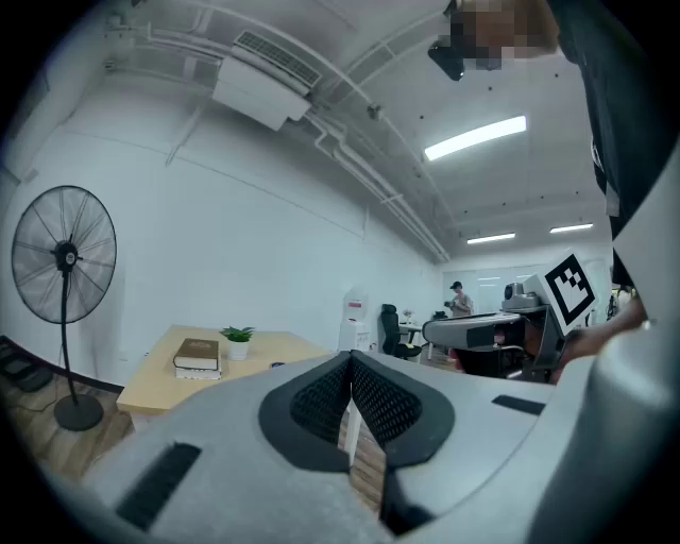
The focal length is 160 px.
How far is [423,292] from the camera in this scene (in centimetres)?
403.2

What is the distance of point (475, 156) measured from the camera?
2016 millimetres

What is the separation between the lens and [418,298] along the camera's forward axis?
375.4 centimetres

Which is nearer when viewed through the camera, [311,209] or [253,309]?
[253,309]

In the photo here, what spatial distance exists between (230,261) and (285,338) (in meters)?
0.81

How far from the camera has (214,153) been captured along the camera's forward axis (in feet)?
3.61

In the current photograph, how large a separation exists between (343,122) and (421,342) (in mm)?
4470

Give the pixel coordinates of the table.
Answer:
(150,386)

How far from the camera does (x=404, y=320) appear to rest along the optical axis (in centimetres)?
295.8

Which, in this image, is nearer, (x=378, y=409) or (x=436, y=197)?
(x=378, y=409)

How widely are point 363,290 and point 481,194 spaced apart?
3.69m

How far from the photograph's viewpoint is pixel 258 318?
134.4cm

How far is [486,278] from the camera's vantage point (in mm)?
3906

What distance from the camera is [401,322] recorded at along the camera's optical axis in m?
2.90

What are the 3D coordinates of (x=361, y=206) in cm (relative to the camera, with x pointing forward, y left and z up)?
(252.9, -30.2, 106.7)

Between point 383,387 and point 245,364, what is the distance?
782 millimetres

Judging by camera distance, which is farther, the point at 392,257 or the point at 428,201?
the point at 428,201

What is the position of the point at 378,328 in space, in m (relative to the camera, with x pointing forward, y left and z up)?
(2.553, -0.588, -0.961)
